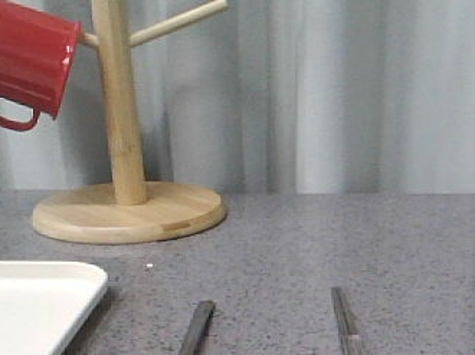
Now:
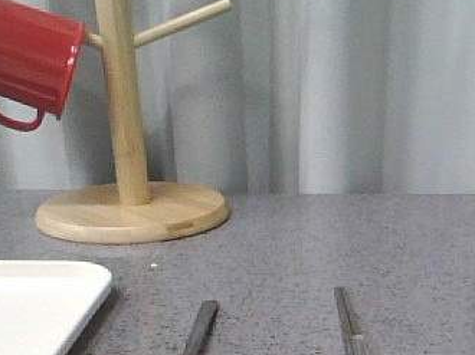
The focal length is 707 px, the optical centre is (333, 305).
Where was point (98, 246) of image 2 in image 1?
[94, 246]
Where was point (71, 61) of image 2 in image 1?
[66, 60]
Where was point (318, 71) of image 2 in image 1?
[315, 70]
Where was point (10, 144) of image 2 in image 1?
[6, 144]
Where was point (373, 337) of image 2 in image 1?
[369, 337]
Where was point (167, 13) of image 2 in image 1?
[163, 13]
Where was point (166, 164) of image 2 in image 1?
[162, 164]
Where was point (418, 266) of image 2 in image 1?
[415, 266]
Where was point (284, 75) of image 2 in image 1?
[281, 74]
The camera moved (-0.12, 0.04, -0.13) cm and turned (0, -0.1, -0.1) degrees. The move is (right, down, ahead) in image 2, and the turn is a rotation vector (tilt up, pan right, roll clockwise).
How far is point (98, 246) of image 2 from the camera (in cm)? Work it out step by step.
Same point in image 1: (94, 246)
Lens distortion: small
Without the rotation = (94, 246) rotated by (0, 0.1, 0.1) degrees = (95, 246)
Disparity in x = 95 - 98 = -3 px, too small to triangulate
Depth by eye ≈ 51.7 cm
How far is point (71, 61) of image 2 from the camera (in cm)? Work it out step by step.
Same point in image 1: (66, 60)
Lens distortion: small
Without the rotation = (66, 60) rotated by (0, 0.1, 0.1) degrees = (68, 60)
Disparity in x = 68 - 71 = -3 px, too small to triangulate
Depth by eye ≈ 49.7 cm
